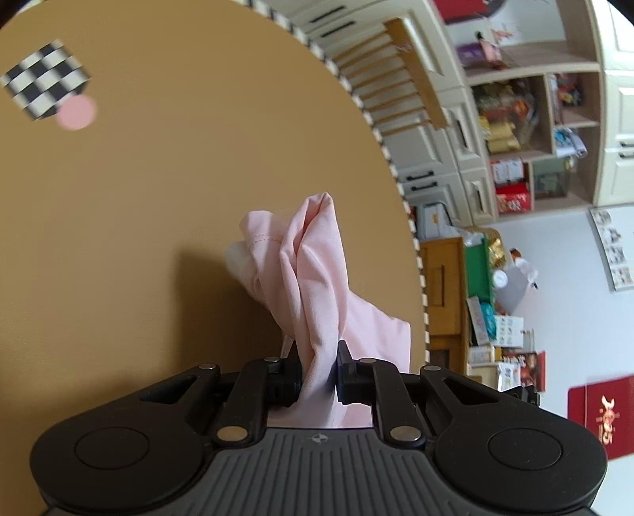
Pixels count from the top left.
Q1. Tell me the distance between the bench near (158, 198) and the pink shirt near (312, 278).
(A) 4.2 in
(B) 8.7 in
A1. (A) 4.2 in

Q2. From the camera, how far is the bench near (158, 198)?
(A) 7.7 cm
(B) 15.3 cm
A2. (B) 15.3 cm

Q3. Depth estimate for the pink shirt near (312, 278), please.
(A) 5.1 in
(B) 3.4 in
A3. (A) 5.1 in

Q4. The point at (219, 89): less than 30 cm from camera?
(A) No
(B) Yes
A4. (B) Yes

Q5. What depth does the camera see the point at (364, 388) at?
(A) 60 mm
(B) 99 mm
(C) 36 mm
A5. (B) 99 mm

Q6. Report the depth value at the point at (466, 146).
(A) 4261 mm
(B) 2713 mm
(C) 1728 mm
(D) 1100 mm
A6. (D) 1100 mm

